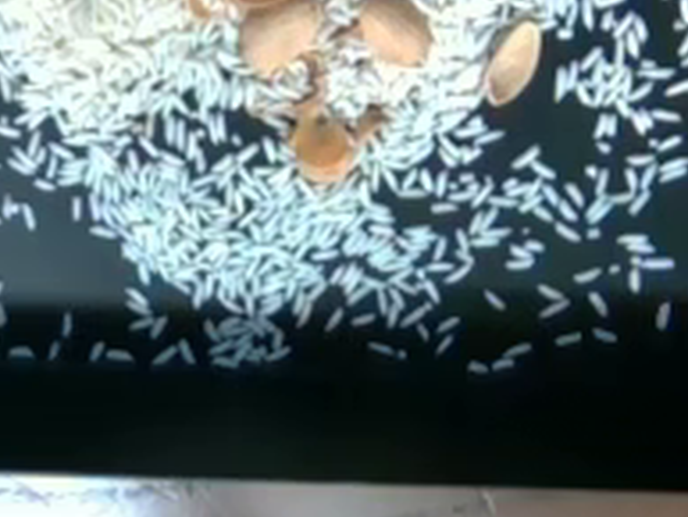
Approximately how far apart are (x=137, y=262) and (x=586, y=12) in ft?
0.367

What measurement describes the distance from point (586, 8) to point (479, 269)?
0.061 meters

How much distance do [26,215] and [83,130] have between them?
25 mm

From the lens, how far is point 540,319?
298 millimetres

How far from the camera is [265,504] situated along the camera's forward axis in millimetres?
305

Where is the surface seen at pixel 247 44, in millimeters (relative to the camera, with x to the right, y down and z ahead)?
(-22, -47, 263)

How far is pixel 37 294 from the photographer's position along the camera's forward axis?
0.901ft

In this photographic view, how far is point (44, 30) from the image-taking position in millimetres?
255

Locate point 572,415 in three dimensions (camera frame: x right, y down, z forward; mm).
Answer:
(52, 38, 302)

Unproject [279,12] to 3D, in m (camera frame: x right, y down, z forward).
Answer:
(-0.015, -0.053, 0.261)

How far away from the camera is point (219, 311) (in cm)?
28.4

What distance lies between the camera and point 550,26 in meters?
0.274

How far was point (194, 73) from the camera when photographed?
263 mm

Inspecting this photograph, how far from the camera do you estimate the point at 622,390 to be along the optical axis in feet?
1.007

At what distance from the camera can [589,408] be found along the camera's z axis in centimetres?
30.4
